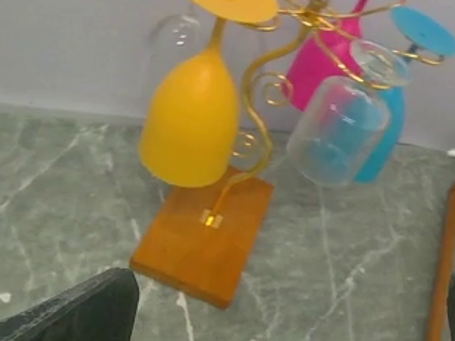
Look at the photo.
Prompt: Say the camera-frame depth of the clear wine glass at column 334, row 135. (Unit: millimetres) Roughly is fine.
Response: The camera is 467 mm from the clear wine glass at column 334, row 135.

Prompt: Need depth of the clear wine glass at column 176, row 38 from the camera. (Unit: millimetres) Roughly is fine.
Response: Close to 528 mm.

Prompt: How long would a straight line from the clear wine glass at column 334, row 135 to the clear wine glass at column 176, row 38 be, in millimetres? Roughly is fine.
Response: It comes to 186 mm.

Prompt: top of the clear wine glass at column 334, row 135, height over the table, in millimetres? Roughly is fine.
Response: Its top is 342 mm up.

